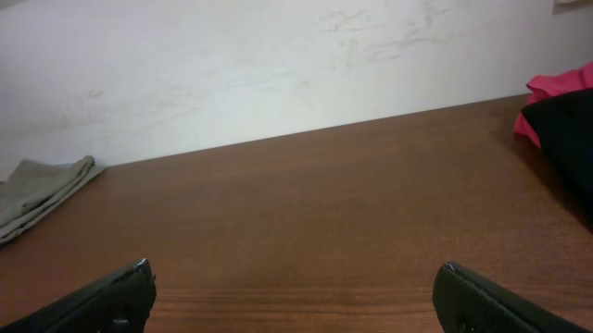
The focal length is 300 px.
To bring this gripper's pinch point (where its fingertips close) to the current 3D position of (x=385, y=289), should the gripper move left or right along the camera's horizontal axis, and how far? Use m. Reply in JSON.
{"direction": "right", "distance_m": 0.085}

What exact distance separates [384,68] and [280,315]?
464 millimetres

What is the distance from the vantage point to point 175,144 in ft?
2.294

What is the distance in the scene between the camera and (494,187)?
35.7 centimetres

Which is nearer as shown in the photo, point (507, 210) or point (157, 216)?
point (507, 210)

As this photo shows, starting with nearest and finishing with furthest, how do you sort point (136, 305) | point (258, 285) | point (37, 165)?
point (136, 305) → point (258, 285) → point (37, 165)

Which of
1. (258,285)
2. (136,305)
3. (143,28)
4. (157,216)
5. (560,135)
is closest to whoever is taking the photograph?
(136,305)

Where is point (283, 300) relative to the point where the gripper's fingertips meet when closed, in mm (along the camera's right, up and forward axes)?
(-9, -97, 198)

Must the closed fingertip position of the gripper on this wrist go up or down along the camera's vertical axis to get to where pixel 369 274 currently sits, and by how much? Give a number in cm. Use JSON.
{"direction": "down", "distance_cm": 7.2}

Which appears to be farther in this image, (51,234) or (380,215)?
(51,234)

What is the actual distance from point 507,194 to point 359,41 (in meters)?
0.349

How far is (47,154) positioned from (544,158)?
102.1 centimetres

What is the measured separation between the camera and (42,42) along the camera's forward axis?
0.611 meters

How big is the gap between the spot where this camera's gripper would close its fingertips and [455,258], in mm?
252

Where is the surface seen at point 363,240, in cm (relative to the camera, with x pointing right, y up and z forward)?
(7.8, -8.3, 33.5)

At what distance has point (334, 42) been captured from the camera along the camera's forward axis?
0.546 metres

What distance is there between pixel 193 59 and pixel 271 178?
11.60 inches

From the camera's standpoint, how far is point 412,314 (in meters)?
0.249

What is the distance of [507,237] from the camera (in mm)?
292

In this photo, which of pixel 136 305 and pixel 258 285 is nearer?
pixel 136 305

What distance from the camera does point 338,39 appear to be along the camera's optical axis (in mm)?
544

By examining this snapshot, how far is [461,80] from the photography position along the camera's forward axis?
0.555m

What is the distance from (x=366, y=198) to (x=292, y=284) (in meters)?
0.155

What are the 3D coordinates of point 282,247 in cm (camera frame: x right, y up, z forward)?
(-1.4, -9.7, 35.6)

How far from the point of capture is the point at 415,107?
0.591 m

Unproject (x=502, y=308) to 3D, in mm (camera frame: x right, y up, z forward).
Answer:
(46, -32, 65)

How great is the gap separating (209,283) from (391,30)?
0.494 metres
